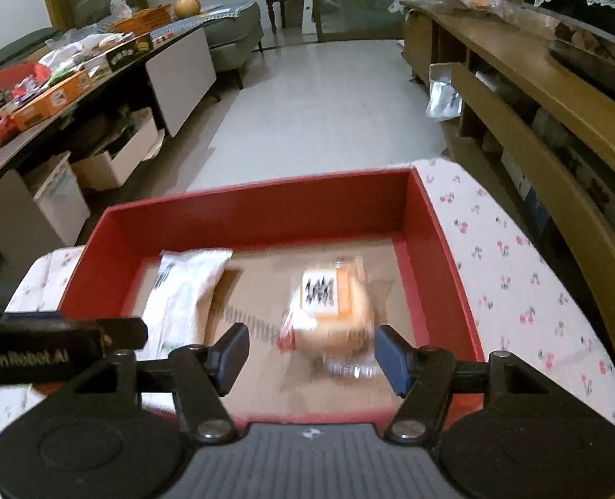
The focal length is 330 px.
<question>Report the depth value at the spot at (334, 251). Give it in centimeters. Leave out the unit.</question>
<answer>29.2</answer>
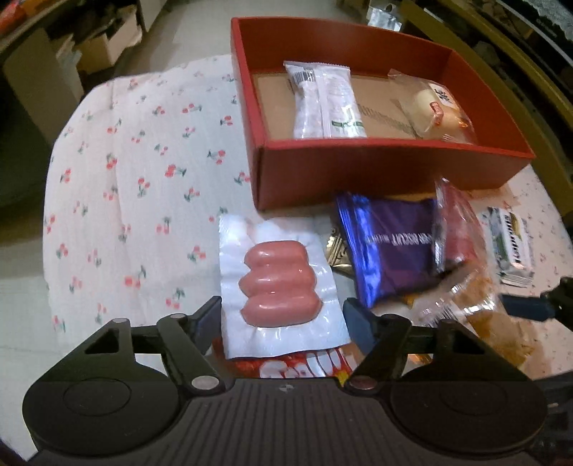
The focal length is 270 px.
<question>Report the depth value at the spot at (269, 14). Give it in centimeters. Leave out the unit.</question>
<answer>90.9</answer>
